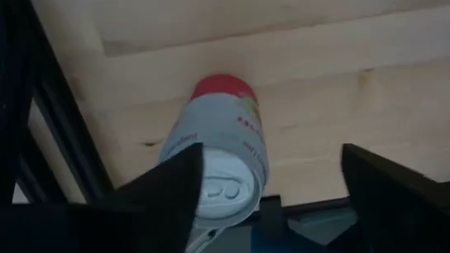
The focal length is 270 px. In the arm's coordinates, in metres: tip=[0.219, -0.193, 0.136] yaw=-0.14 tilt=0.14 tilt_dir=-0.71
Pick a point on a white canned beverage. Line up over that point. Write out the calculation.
White canned beverage: pixel (218, 121)
Going straight down, the gripper lands at: (246, 68)
Offset right in the picture ≈ -0.024 m
Offset up in the picture ≈ -0.006 m
Picture right, in the arm's axes = (cos(yaw), sin(yaw)) = (cos(-0.14), sin(-0.14)) = (0.990, -0.140)
Picture up, in the arm's axes = (-sin(yaw), cos(yaw)) = (0.140, 0.990)
Move = offset right × picture right + offset up × picture up = -0.024 × (0.990, -0.140) + (-0.006) × (0.140, 0.990) = (-0.025, -0.003) m
Goal = tip + move = (0.219, -0.193) + (-0.025, -0.003) = (0.194, -0.196) m
Length of the move = √((-0.025)² + (-0.003)²) = 0.025 m
Lined up before the move (within 0.02 m)? 0.025 ≥ 0.02, so no
